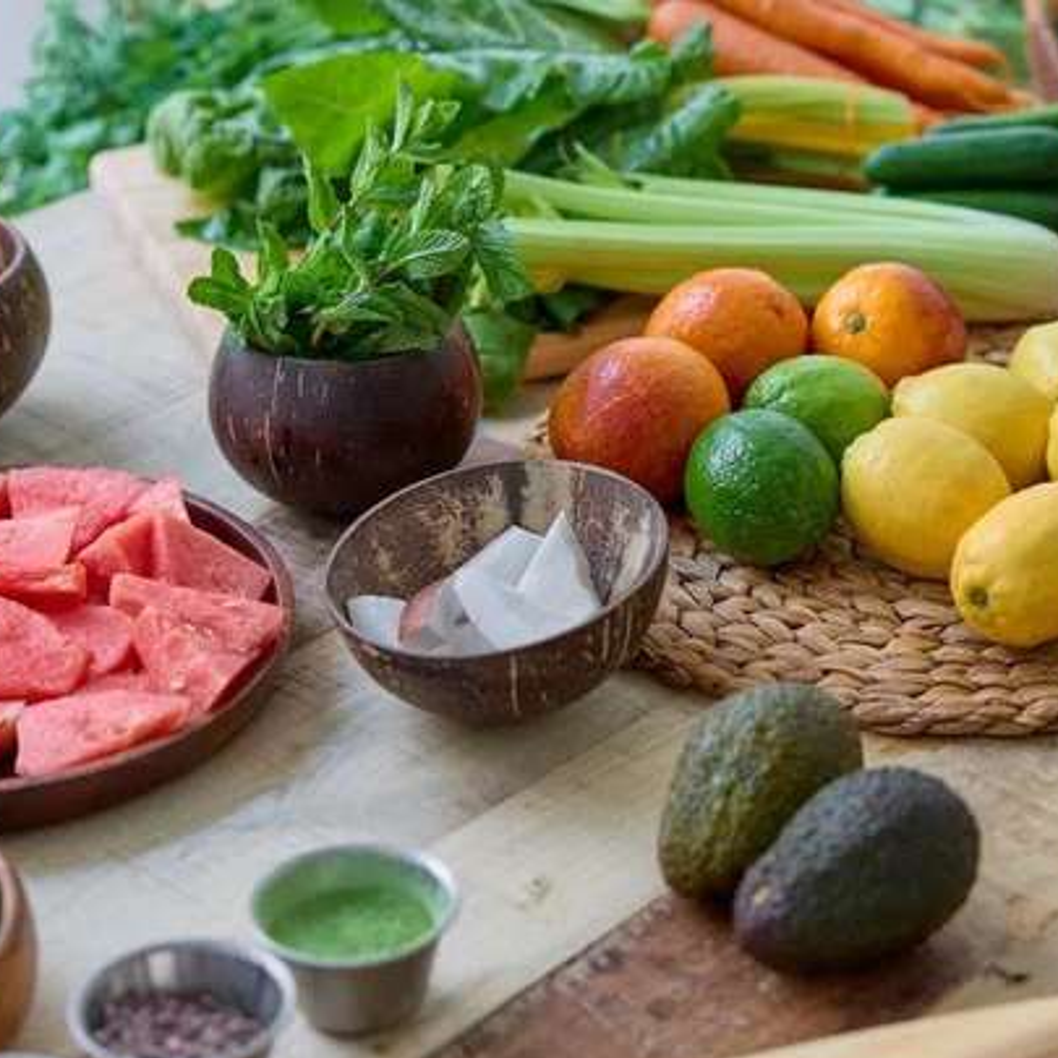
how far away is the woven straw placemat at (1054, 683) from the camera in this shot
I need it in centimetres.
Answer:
147
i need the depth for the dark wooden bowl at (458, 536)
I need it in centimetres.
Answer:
150
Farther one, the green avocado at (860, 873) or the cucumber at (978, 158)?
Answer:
cucumber
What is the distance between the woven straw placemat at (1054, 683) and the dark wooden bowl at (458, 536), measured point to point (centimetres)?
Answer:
25
